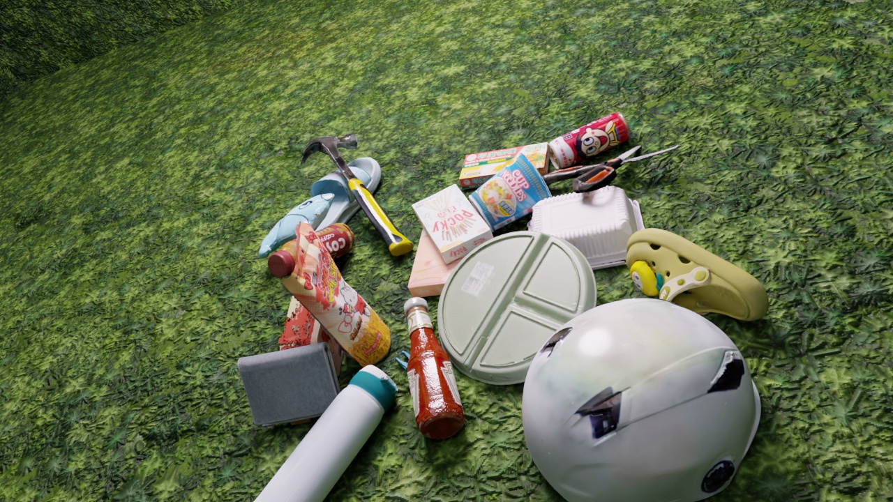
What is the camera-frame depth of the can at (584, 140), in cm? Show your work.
Opposite edges: (550, 158), (627, 124)
Actual size across the view ≈ 14.3 cm
Size in the image = √((627 - 550)² + (158 - 124)²) = 84 px
Focal length ≈ 640 px
Depth = focal length · actual size / size in the image = 640 · 14.3 / 84 = 109.0 cm
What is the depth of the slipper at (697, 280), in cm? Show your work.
Opposite edges: (626, 252), (768, 301)
Actual size across the view ≈ 18.5 cm
Size in the image = √((768 - 626)² + (301 - 252)²) = 150 px
Depth = focal length · actual size / size in the image = 640 · 18.5 / 150 = 78.9 cm
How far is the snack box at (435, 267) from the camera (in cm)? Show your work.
Opposite edges: (428, 234), (413, 296)
Actual size across the view ≈ 10.2 cm
Size in the image = √((428 - 413)² + (296 - 234)²) = 64 px
Depth = focal length · actual size / size in the image = 640 · 10.2 / 64 = 102.0 cm
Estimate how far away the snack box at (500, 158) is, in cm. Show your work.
Opposite edges: (460, 173), (549, 158)
Actual size across the view ≈ 16.1 cm
Size in the image = √((549 - 460)² + (173 - 158)²) = 90 px
Depth = focal length · actual size / size in the image = 640 · 16.1 / 90 = 114.5 cm
